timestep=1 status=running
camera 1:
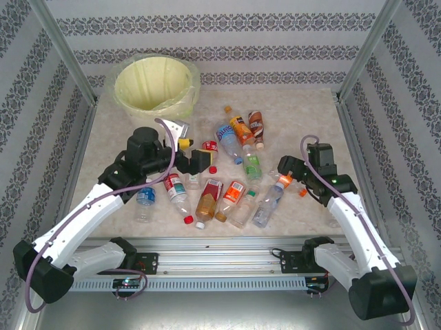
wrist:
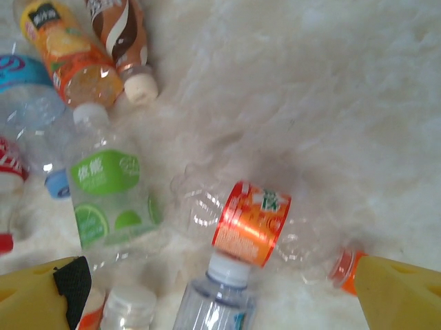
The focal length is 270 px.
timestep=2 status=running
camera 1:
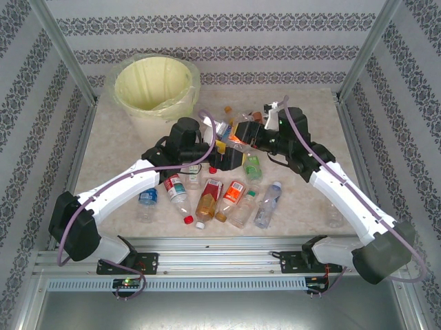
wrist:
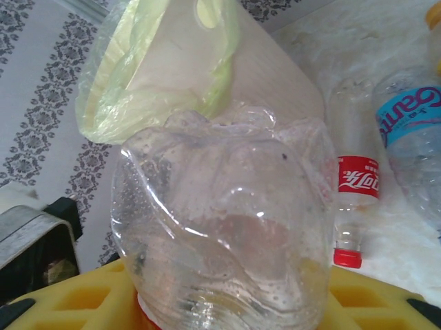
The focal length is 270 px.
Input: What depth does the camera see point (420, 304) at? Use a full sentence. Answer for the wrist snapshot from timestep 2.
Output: Judging by eye, point (420, 304) is 0.06 meters from the camera.
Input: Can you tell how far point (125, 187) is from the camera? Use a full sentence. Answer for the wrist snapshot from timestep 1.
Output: Seen from the camera, point (125, 187) lies at a depth of 0.23 meters.
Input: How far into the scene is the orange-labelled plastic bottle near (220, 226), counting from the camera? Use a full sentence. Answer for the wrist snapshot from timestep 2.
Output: The orange-labelled plastic bottle near (220, 226) sits 0.06 meters from the camera.
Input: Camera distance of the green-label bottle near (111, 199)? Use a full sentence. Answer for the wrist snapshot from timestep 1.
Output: The green-label bottle near (111, 199) has a depth from the camera of 0.22 meters.
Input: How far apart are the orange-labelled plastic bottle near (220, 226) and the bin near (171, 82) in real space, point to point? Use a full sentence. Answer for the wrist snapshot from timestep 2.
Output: The distance separating the orange-labelled plastic bottle near (220, 226) and the bin near (171, 82) is roughly 0.22 meters.
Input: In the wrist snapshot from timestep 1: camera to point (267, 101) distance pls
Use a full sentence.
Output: Point (267, 101) appears at a camera distance of 0.25 meters.
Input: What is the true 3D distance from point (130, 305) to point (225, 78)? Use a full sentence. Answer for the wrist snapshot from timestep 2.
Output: Point (130, 305) and point (225, 78) are 0.25 meters apart.
